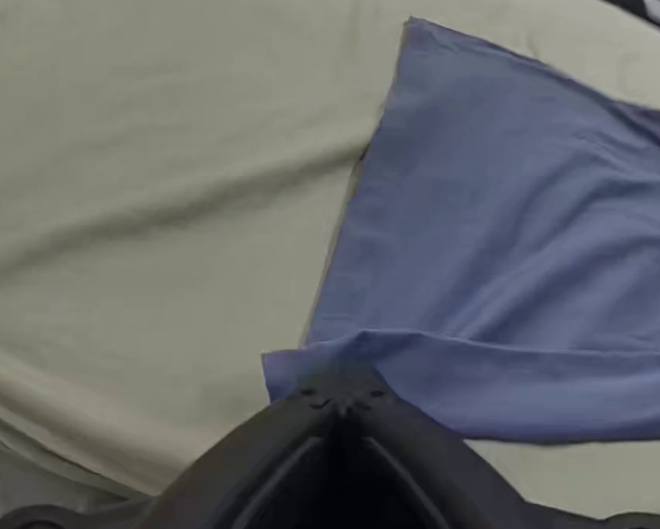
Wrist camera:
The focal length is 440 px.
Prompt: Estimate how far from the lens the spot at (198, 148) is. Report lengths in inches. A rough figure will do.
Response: 10

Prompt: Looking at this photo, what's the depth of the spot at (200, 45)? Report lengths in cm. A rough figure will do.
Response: 34

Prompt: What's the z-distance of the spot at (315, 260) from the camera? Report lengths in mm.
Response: 239

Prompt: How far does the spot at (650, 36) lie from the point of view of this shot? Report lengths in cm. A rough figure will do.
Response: 75

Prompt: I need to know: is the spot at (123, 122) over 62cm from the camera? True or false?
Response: false

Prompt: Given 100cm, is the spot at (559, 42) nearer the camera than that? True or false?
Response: true

